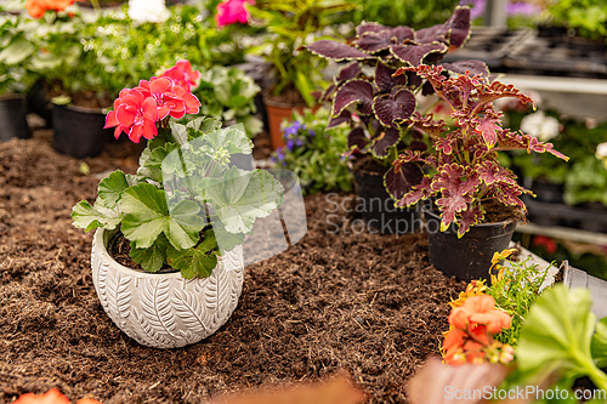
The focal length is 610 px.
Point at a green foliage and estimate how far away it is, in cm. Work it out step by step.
Position in the image: (183, 198)
Endpoints: (79, 227), (266, 171)
Span in the image = sqrt((266 - 79)^2 + (227 - 171)^2) = 195 px
Real span ≈ 20.2 cm
Depth = focal length * real span / span in the image = 610 * 20.2 / 195 = 63.2 cm
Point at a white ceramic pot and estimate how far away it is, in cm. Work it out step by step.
Position in the image: (165, 297)
Endpoints: (95, 288), (236, 306)
Span in the image = sqrt((236 - 95)^2 + (306 - 288)^2) = 142 px
Real span ≈ 14.9 cm
Depth = focal length * real span / span in the image = 610 * 14.9 / 142 = 64.0 cm
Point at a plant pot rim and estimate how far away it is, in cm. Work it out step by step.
Position in the image: (478, 225)
Endpoints: (421, 210), (516, 222)
Span in the image = sqrt((516 - 421)^2 + (222 - 210)^2) = 96 px
Real span ≈ 11.3 cm
Depth = focal length * real span / span in the image = 610 * 11.3 / 96 = 71.8 cm
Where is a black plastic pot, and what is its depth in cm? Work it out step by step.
Position in the image: (466, 246)
Endpoints: (430, 248), (508, 245)
Span in the image = sqrt((508 - 430)^2 + (248 - 245)^2) = 78 px
Real span ≈ 9.6 cm
Depth = focal length * real span / span in the image = 610 * 9.6 / 78 = 75.1 cm
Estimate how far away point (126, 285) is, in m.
0.63
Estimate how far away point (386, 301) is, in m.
0.74
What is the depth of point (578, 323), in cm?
45.7
